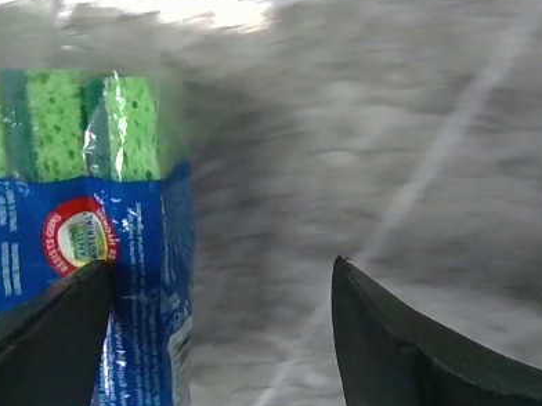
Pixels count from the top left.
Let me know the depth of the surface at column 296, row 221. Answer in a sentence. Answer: The surface at column 296, row 221 appears at a camera distance of 20.7 centimeters.
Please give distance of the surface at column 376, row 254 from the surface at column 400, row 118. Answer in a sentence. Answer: A string stretched from the surface at column 376, row 254 to the surface at column 400, row 118 would measure 5.1 centimeters.
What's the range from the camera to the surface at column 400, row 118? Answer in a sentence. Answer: The estimated depth of the surface at column 400, row 118 from the camera is 19.3 centimeters.
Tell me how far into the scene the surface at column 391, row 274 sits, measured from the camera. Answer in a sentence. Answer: The distance between the lens and the surface at column 391, row 274 is 20.6 centimeters.
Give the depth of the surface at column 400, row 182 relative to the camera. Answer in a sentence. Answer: From where the picture was taken, the surface at column 400, row 182 is about 19.8 centimeters away.
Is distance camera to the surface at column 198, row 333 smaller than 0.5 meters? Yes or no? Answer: yes
